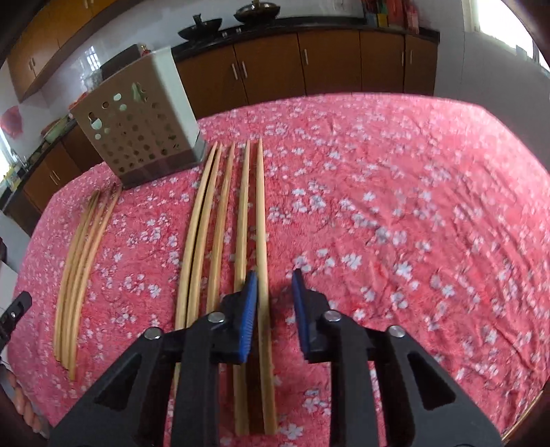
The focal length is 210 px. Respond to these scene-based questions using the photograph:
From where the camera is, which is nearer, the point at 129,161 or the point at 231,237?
the point at 231,237

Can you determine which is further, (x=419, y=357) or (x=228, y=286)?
(x=228, y=286)

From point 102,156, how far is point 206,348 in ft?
0.88

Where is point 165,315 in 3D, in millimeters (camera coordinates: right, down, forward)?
(-78, 66, 129)

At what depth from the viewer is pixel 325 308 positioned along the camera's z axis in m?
0.09

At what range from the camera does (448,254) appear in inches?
4.60

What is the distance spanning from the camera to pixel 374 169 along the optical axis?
18.4cm

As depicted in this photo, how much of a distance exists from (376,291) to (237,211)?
0.405ft

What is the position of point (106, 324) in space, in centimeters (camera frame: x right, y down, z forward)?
(-14.6, 8.8, 12.6)

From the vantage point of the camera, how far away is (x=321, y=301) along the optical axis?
0.299 ft

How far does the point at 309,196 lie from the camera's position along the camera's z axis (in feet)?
0.57

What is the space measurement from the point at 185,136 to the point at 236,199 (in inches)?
3.92

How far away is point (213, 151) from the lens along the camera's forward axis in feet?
0.78

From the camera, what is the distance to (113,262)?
0.17 metres

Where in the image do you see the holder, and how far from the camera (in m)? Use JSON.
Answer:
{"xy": [138, 127], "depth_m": 0.178}

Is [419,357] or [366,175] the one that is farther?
[366,175]

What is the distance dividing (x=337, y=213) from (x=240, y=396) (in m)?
0.14

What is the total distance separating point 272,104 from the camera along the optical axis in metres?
0.31
